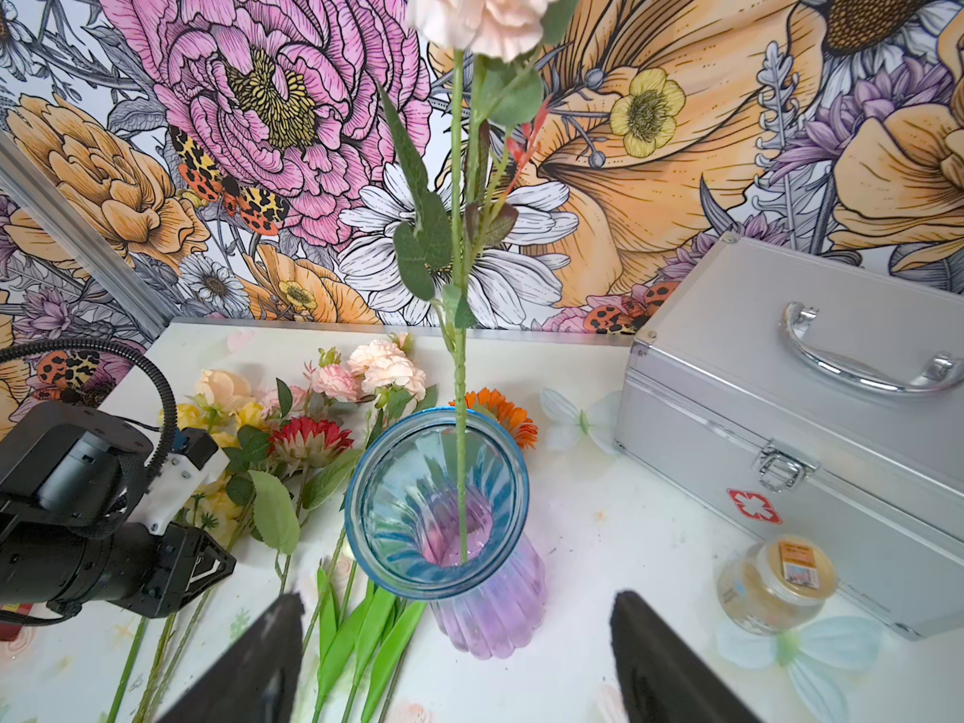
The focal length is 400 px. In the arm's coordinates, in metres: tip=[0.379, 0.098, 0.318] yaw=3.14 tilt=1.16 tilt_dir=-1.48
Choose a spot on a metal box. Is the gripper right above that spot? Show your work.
Metal box: pixel (838, 453)
Where the gripper would land: (537, 699)
Offset right in the image ≈ 0.210 m
Offset up in the image ≈ 0.108 m
Image right, in the arm's axes = (cos(yaw), sin(yaw)) = (cos(3.14), sin(3.14)) = (-1.000, 0.002)
Image up, in the arm's axes = (-sin(yaw), cos(yaw)) = (-0.002, -1.000)
Move = offset right · image right + offset up · image up = 0.210 · (-1.000, 0.002) + 0.108 · (-0.002, -1.000) = (-0.210, -0.108) m
Goal = tip + move = (0.379, 0.098) + (-0.210, -0.108) = (0.169, -0.010) m
Distance to move = √((-0.210)² + (-0.108)²) = 0.236 m
Lined up (within 0.02 m)? 0.236 ≥ 0.02, so no
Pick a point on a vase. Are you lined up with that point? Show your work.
Vase: pixel (388, 516)
Where the gripper would land: (537, 699)
Offset right in the image ≈ -0.067 m
Offset up in the image ≈ 0.072 m
Image right, in the arm's axes = (cos(yaw), sin(yaw)) = (cos(3.14), sin(3.14)) = (-1.000, 0.002)
Image up, in the arm's axes = (-sin(yaw), cos(yaw)) = (-0.002, -1.000)
Move = offset right · image right + offset up · image up = -0.067 · (-1.000, 0.002) + 0.072 · (-0.002, -1.000) = (0.067, -0.072) m
Goal = tip + move = (0.379, 0.098) + (0.067, -0.072) = (0.446, 0.026) m
Distance to move = √(0.067² + (-0.072)²) = 0.098 m
Lined up (within 0.02 m)? 0.098 ≥ 0.02, so no
